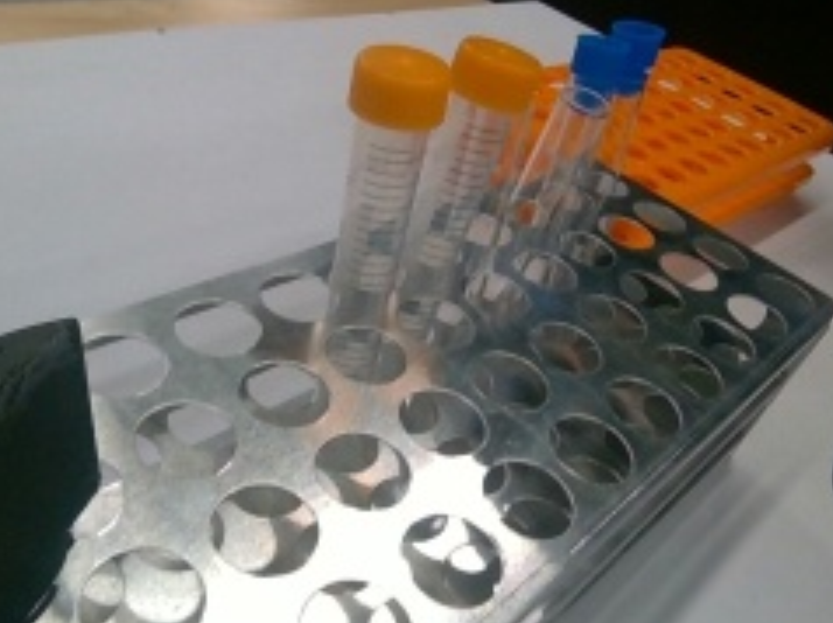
I'd like to know the width of the cap at pixel 404,78. I need it in cm. Answer: 2.0
depth from camera for the cap at pixel 404,78
I need it in cm. Answer: 15.4
